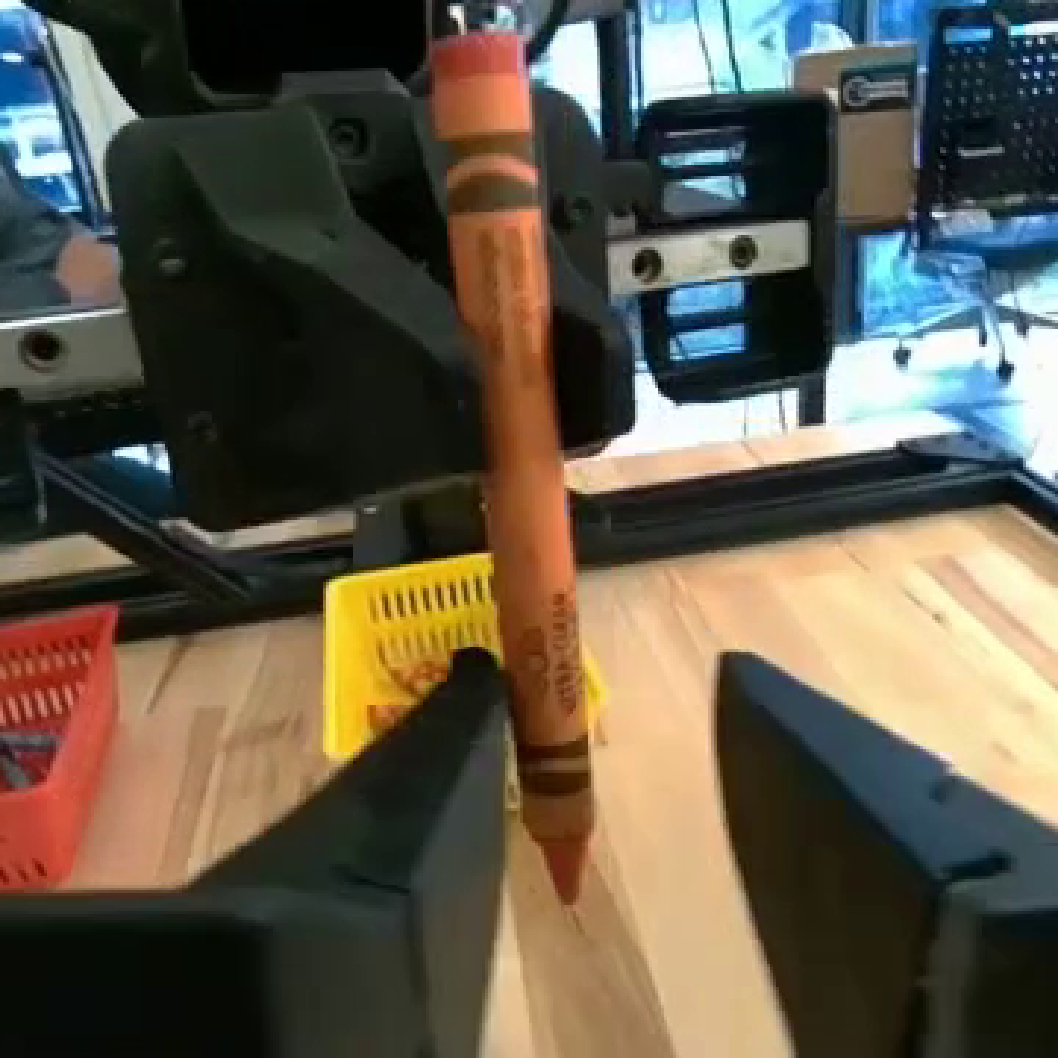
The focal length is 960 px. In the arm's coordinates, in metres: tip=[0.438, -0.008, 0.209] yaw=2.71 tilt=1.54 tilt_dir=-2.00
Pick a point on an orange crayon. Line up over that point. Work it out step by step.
Orange crayon: pixel (480, 72)
Spot straight below the gripper: below the image
Offset right in the image ≈ -0.010 m
Offset up in the image ≈ 0.009 m
Image right, in the arm's axes = (cos(yaw), sin(yaw)) = (cos(2.71), sin(2.71)) = (-0.908, 0.418)
Image up, in the arm's axes = (-sin(yaw), cos(yaw)) = (-0.418, -0.908)
Move = offset right · image right + offset up · image up = -0.010 · (-0.908, 0.418) + 0.009 · (-0.418, -0.908) = (0.005, -0.012) m
Goal = tip + move = (0.438, -0.008) + (0.005, -0.012) = (0.443, -0.020) m
Length of the move = √(0.005² + (-0.012)²) = 0.013 m
Already lined up (within 0.02 m)? 0.013 < 0.02, so yes
